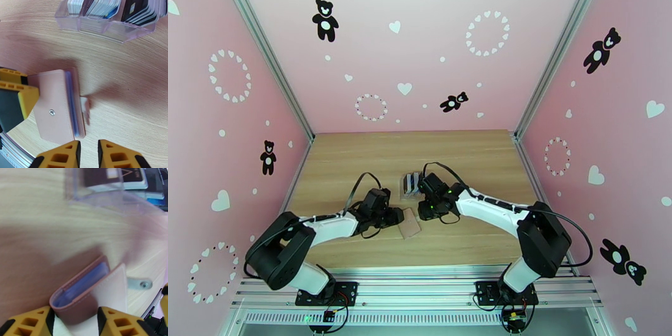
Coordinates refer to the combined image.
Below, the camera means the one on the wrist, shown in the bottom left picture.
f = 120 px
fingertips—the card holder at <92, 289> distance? About 2.5cm.
